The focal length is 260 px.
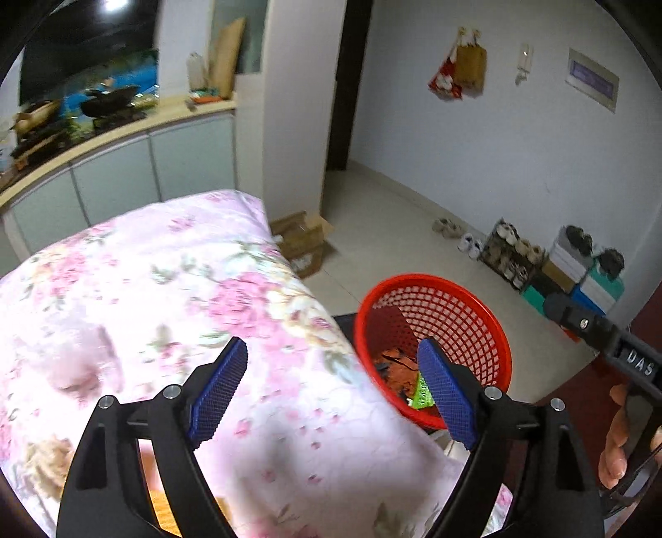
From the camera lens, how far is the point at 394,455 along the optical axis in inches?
6.00

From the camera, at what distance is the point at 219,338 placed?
211mm

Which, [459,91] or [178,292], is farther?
[459,91]

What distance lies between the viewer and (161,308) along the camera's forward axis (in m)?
0.22

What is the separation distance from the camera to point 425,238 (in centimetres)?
163.3

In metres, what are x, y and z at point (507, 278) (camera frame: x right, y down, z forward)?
(1.173, 0.025, 1.390)

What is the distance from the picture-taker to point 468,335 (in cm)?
32.6

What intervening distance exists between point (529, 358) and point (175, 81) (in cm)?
248.5

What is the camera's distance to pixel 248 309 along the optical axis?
23.7 centimetres

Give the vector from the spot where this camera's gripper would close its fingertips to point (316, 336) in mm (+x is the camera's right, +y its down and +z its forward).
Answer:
(-12, 20, 92)

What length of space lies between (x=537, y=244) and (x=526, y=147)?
670mm

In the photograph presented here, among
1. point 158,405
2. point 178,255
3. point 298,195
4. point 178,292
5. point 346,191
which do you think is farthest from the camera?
point 346,191

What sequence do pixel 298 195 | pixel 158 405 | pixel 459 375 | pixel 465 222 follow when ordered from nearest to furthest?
pixel 158 405 → pixel 459 375 → pixel 298 195 → pixel 465 222

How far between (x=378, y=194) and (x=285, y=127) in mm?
1321

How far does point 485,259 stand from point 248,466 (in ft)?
5.85

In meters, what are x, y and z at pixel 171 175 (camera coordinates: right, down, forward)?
(-0.673, -0.423, 0.871)

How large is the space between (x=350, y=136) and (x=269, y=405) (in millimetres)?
2437

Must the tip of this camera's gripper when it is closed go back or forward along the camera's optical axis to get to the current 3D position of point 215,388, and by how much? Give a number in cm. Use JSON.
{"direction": "back", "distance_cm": 5.4}

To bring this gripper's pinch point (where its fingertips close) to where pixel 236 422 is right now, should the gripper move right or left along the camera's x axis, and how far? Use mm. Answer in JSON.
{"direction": "left", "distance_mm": 71}

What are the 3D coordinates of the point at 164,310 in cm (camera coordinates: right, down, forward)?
(-17.1, 3.7, 22.1)

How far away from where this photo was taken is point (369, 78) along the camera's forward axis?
170.2 centimetres

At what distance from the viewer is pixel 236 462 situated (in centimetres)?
13.8

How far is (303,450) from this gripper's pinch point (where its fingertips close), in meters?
0.10

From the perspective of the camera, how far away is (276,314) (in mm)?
237

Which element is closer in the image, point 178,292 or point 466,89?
point 178,292

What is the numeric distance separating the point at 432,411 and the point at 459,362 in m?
0.09
